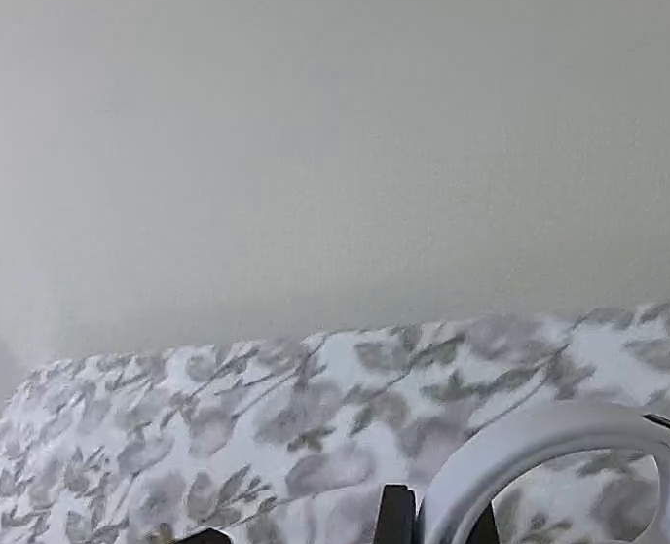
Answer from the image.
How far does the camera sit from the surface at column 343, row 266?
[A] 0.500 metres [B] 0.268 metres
[A] 0.500 metres
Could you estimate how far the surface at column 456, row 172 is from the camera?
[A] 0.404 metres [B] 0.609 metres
[A] 0.404 metres
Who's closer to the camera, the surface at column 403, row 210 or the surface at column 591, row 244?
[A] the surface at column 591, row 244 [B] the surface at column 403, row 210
[A] the surface at column 591, row 244
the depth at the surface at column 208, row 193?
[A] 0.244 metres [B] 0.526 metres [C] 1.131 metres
[B] 0.526 metres
